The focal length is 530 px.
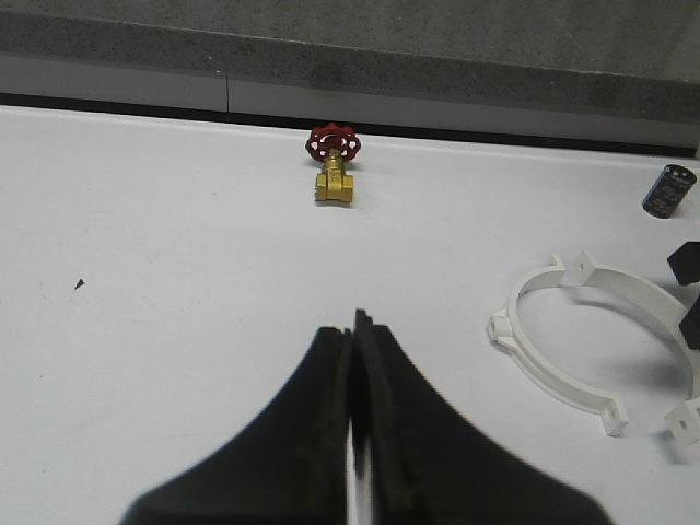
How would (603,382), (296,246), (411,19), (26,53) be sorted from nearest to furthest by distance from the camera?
(603,382) → (296,246) → (26,53) → (411,19)

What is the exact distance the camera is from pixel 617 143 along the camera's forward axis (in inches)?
24.19

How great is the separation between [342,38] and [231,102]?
0.435ft

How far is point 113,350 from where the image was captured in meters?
0.354

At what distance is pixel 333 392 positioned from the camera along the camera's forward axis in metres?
0.092

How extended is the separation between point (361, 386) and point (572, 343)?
34.6cm

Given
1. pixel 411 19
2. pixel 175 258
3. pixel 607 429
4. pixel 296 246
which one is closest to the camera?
pixel 607 429

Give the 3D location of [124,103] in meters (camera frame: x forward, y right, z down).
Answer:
(0.555, -0.233, -0.139)

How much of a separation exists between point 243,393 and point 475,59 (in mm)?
378

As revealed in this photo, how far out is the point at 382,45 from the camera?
0.521 m

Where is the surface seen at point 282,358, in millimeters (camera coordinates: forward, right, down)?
(366, -47, 82)

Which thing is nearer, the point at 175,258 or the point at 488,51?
the point at 175,258

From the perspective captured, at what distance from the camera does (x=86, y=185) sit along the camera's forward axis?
0.469 m

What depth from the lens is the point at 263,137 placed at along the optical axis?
0.556 meters

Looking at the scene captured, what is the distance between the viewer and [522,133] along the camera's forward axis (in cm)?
59.9

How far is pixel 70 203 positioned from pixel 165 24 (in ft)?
0.600

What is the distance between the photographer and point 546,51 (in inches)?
21.93

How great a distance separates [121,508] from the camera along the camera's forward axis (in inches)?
11.29

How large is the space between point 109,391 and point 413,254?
0.251 metres

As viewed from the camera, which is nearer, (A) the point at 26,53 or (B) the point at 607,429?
(B) the point at 607,429

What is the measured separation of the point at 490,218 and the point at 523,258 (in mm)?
55

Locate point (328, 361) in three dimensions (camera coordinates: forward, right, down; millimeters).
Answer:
(104, -4, 24)

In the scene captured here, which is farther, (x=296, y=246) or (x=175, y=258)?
(x=296, y=246)
